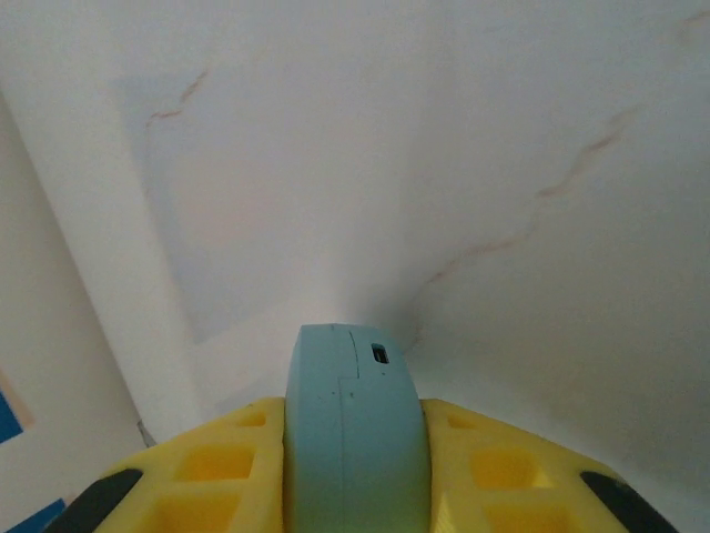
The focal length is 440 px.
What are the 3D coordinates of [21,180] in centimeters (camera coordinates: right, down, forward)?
(-40.6, -10.5, 52.9)

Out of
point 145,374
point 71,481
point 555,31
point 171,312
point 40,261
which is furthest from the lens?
point 71,481

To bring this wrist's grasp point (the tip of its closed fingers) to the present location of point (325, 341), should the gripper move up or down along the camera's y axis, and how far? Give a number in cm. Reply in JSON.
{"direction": "up", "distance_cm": 1.8}

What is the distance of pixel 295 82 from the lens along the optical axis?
0.362 feet

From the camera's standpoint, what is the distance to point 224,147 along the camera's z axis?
150 mm

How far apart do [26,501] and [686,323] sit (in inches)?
31.18

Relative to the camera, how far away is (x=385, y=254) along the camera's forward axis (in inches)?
4.31

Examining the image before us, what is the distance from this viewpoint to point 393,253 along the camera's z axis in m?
0.107

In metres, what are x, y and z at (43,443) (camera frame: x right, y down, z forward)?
(-0.426, 0.244, 0.595)

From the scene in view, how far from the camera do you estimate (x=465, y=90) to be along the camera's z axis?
7.8cm

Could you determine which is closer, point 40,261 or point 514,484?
point 514,484

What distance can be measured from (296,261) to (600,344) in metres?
0.092

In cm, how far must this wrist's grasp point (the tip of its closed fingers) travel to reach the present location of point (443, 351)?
2.8

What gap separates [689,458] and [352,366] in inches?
2.30

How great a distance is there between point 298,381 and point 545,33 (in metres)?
0.069

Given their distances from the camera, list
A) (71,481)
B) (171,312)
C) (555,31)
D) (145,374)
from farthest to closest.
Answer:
(71,481), (145,374), (171,312), (555,31)

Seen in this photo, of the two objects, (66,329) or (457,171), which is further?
(66,329)

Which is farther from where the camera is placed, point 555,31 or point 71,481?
point 71,481

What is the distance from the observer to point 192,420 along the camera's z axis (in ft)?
1.206

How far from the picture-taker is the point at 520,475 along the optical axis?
0.070 m

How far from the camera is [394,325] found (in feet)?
0.385

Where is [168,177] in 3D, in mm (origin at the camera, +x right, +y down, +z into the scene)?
(-86, -41, 201)

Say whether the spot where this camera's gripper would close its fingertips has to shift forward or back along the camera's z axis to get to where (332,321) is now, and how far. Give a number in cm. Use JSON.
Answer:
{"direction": "forward", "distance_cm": 4.6}

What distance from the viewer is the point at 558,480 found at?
0.062m

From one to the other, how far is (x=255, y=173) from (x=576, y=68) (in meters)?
0.101

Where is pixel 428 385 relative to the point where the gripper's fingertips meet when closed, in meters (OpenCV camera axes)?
(0.019, -0.002, 0.022)

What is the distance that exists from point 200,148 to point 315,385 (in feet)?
0.399
